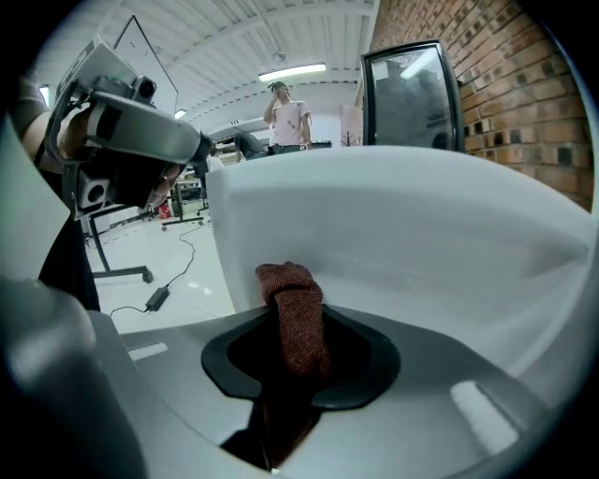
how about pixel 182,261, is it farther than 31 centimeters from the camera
yes

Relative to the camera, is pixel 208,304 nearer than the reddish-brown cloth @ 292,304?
no

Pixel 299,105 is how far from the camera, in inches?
47.6

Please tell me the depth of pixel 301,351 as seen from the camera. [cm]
6.9

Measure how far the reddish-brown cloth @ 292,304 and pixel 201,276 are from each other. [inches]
29.3

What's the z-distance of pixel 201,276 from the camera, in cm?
61.2

